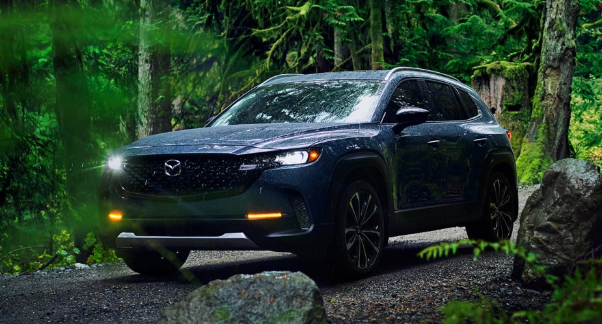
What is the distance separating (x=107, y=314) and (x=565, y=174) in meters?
3.74

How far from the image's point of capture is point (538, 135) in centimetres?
1923

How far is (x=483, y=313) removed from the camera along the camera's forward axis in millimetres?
3346

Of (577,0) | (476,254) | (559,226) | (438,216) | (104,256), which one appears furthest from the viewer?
(577,0)

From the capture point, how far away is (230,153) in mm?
6254

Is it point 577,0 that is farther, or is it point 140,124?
point 577,0

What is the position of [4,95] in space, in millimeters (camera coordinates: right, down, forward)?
(-3810, -850, 10461)

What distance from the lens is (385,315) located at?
5355 mm

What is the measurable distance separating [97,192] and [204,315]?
3151 mm

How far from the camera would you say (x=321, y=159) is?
21.0ft

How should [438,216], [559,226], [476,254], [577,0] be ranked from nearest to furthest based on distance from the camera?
[476,254], [559,226], [438,216], [577,0]

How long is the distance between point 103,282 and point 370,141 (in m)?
2.83

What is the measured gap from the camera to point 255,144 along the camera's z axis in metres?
6.32

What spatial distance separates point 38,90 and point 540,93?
479 inches

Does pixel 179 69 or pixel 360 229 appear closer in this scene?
pixel 360 229

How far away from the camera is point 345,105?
299 inches

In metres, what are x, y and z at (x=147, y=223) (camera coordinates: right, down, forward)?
(-1.25, 0.50, 6.63)

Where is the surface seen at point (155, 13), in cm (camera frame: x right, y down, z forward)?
(-336, -343, 1875)

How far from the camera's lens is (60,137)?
1230 centimetres

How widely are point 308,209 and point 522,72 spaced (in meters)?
14.9

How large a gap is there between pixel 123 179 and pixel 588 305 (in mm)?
4604

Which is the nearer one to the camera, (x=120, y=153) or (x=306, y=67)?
(x=120, y=153)

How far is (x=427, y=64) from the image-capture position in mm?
22109
